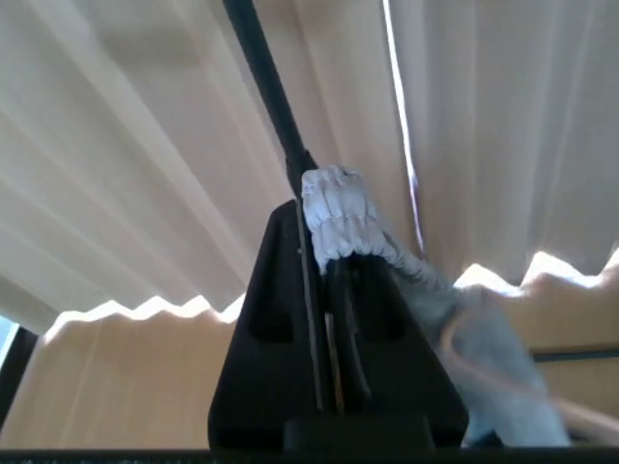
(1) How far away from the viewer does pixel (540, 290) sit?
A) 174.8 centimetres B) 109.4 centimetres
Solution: B
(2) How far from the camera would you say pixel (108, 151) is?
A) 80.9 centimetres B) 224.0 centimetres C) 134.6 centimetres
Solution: A
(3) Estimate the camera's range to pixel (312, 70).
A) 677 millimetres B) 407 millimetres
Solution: A
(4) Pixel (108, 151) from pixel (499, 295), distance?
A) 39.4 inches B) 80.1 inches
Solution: A
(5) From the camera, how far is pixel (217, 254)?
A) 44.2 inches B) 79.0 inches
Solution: A
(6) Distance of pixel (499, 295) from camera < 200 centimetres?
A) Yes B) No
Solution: A
